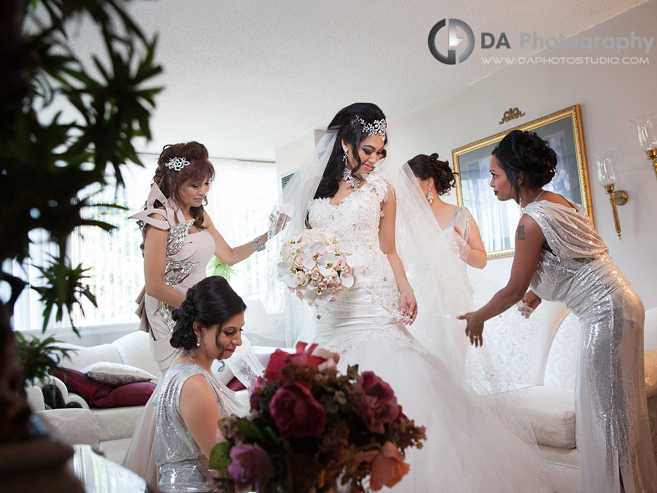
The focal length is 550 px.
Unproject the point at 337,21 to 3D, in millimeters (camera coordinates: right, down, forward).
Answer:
(73, -1858, 4523)

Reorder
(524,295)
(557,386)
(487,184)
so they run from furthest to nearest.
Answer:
(487,184)
(557,386)
(524,295)

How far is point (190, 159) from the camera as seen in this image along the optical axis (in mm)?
2630

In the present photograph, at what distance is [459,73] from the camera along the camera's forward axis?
18.3 ft

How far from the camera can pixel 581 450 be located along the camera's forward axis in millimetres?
2434

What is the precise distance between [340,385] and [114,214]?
0.48 m

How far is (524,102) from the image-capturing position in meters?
5.31

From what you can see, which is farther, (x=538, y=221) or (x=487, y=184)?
(x=487, y=184)

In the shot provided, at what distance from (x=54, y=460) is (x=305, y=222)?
94.0 inches

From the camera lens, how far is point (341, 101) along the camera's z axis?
20.7ft

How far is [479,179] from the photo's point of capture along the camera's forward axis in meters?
5.80

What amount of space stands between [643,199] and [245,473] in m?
4.47

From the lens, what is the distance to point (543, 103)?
5.14 metres

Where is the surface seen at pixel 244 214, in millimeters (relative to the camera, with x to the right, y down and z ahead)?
(-1349, -506, 8811)

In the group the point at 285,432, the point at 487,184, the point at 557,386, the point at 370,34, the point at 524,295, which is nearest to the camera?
the point at 285,432

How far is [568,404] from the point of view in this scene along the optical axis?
10.5 feet

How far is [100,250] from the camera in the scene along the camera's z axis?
776 centimetres

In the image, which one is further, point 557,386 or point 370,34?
point 370,34

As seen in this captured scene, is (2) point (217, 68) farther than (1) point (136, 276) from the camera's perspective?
No

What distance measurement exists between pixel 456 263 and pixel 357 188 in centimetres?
68

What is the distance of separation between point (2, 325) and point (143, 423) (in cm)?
185

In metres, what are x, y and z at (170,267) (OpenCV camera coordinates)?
(-0.76, 0.10, 2.64)

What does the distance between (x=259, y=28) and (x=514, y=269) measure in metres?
3.17
